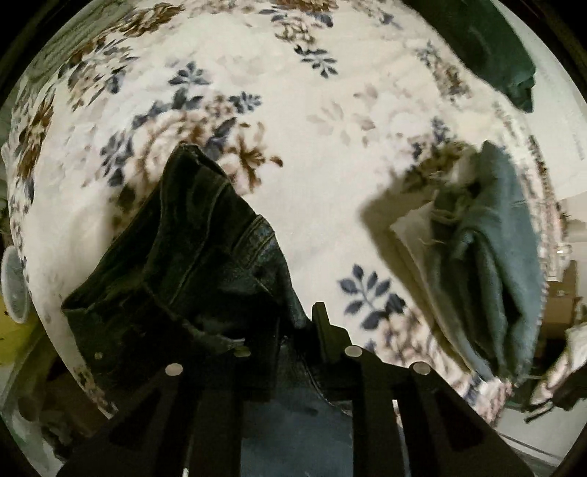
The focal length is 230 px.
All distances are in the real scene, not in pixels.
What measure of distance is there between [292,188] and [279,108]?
3.41 inches

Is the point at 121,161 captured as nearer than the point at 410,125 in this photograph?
Yes

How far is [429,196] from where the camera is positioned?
22.0cm

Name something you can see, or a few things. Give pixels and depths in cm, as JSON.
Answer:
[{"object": "floral white blanket", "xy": [312, 92], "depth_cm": 19.8}]

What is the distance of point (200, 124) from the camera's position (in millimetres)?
169

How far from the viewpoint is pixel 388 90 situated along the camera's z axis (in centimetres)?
22.7

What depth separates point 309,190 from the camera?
0.624 ft

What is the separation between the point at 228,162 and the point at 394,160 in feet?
0.572

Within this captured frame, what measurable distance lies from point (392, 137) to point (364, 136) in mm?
42

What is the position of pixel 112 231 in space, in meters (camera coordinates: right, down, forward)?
(-0.159, -0.015, 0.149)

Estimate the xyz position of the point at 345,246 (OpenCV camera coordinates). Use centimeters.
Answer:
(4.4, -0.2, 19.4)

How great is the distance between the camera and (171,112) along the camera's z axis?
162mm

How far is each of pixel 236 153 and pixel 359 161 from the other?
0.386 ft

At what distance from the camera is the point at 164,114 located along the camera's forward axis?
160mm

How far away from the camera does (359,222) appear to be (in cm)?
19.9

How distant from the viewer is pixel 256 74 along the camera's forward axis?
184 mm
